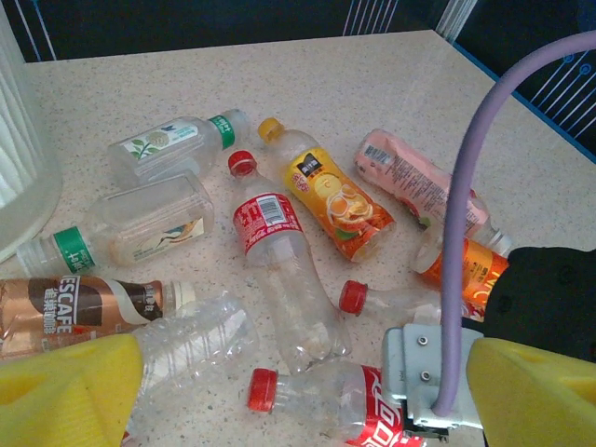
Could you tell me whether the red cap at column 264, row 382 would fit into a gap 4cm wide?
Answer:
yep
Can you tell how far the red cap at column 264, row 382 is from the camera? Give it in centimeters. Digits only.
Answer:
27.8
